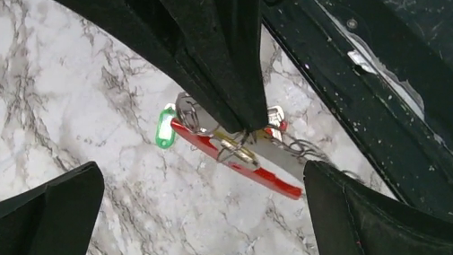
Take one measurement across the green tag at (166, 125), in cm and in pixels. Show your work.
Actual span ≈ 5.4 cm
Endpoints: (163, 148), (170, 104)
Span in pixels = √((170 − 163)² + (148 − 104)²) = 45 px
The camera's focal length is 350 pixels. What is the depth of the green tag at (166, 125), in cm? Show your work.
Distance = focal length × actual span / span in pixels = 350 × 5.4 / 45 = 42.0 cm
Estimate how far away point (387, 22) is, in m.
0.405
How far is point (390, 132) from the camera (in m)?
0.366
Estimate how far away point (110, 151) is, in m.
0.424
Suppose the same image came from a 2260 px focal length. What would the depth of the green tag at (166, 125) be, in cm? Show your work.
Distance = focal length × actual span / span in pixels = 2260 × 5.4 / 45 = 271.2 cm
